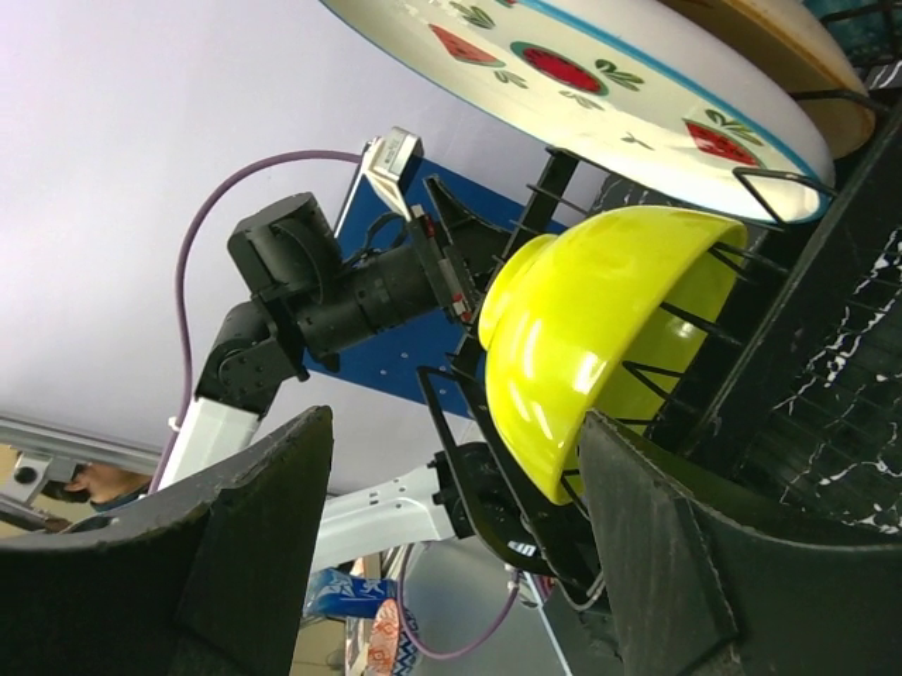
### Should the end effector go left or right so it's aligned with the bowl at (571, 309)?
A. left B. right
B. right

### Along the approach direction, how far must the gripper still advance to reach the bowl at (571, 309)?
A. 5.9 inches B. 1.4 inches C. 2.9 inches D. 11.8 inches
B. 1.4 inches

